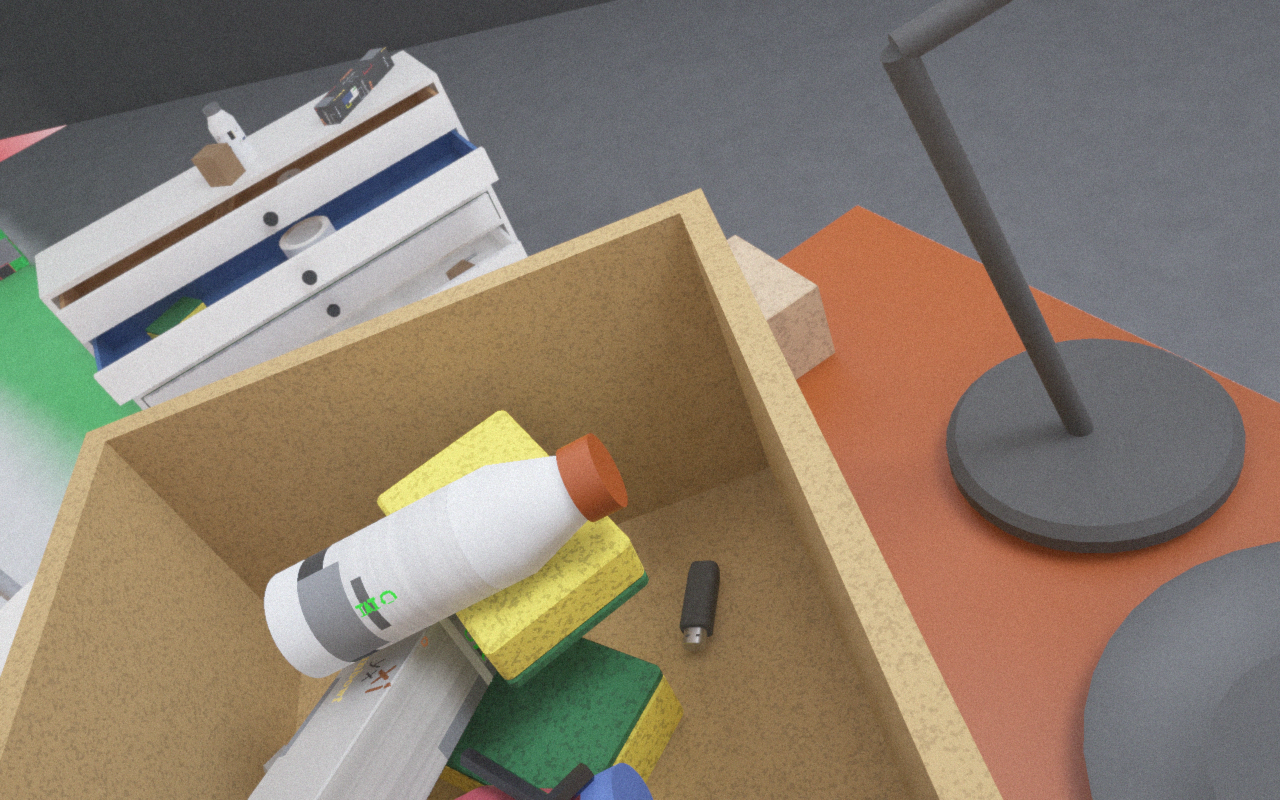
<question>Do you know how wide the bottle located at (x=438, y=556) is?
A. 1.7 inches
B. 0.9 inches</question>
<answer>A. 1.7 inches</answer>
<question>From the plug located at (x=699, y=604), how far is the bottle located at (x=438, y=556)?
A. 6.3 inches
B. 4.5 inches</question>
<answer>A. 6.3 inches</answer>
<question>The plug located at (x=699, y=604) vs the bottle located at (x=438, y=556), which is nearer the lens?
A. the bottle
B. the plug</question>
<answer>A. the bottle</answer>
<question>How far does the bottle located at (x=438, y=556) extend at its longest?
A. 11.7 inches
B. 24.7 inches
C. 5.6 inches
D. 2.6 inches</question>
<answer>C. 5.6 inches</answer>
